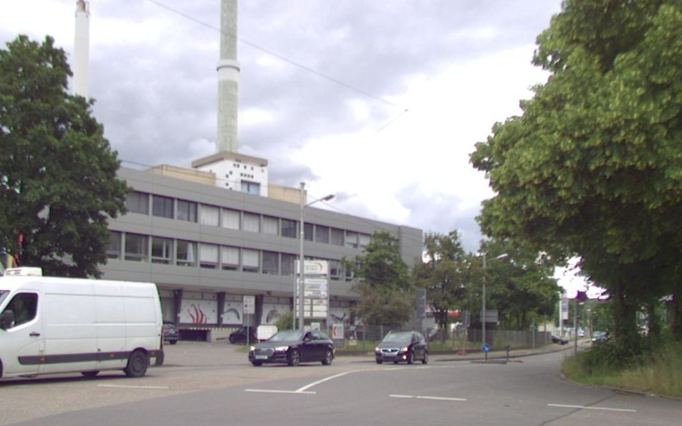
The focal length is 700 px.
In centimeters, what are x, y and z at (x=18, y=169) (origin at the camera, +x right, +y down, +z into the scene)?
(-1145, -152, 2400)

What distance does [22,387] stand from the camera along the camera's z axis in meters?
13.9

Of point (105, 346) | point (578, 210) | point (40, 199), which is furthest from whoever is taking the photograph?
point (40, 199)

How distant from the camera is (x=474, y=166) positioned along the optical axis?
29.8 m

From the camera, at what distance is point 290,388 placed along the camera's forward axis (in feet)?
50.6

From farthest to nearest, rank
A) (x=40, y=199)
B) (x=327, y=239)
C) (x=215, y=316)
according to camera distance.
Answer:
(x=327, y=239)
(x=215, y=316)
(x=40, y=199)

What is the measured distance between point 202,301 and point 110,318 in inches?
1714

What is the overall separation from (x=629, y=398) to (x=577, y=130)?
6086 mm

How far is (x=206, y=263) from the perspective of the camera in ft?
185

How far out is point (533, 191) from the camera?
1802 cm

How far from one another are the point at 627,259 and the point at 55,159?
19356mm

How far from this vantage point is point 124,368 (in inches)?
648

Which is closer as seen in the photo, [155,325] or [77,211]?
[155,325]

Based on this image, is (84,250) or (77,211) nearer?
(77,211)

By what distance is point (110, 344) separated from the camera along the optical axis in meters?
16.1

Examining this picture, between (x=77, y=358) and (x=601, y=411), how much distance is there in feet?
35.5

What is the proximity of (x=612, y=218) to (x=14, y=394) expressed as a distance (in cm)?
1621

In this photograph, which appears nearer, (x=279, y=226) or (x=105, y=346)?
(x=105, y=346)

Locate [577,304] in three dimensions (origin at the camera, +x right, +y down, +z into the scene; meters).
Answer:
(8.55, 3.32, 26.77)

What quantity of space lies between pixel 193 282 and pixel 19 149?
100ft

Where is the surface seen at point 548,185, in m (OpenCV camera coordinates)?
(4.74, -0.58, 17.20)

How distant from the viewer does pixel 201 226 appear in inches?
2218

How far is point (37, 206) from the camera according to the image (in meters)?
23.6
